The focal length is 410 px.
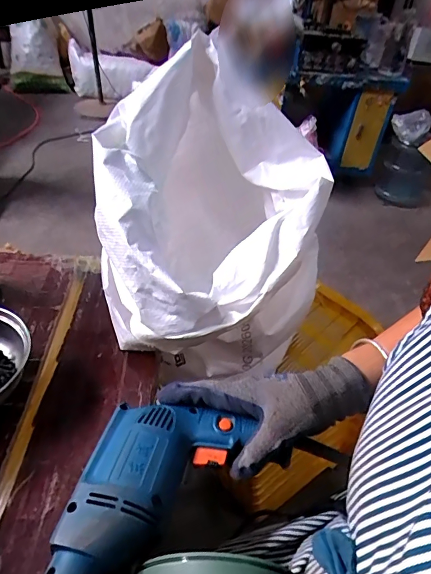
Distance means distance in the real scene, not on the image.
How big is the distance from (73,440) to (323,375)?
263mm

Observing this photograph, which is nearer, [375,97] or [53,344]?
[53,344]

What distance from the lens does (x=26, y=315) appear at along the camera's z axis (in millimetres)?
565

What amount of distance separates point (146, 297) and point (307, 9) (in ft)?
7.255

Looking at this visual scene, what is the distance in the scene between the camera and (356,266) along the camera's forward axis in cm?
192.5

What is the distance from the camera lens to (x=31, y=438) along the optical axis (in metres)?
0.423

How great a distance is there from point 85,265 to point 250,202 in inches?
11.77

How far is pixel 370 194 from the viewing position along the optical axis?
8.171 ft

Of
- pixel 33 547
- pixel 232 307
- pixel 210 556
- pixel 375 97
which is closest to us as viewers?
pixel 210 556

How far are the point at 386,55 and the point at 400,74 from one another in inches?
5.10

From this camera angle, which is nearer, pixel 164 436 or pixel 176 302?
pixel 164 436

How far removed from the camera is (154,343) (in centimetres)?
48.1

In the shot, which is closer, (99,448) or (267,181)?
(99,448)

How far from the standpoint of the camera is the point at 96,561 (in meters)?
0.299

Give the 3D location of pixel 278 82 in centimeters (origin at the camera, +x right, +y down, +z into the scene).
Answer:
(31.9, -103.4, 207.7)

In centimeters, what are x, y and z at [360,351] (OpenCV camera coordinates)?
(14.4, 6.4, 40.8)

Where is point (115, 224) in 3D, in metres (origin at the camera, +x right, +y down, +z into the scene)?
(-0.103, -0.065, 0.424)

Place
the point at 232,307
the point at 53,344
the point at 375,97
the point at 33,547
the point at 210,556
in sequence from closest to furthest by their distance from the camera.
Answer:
the point at 210,556 < the point at 33,547 < the point at 232,307 < the point at 53,344 < the point at 375,97

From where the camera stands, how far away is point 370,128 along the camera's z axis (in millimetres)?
2240

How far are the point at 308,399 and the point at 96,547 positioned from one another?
20.4cm

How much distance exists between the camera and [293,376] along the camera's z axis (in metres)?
0.390

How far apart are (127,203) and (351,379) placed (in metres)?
0.281

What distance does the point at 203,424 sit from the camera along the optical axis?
398 mm
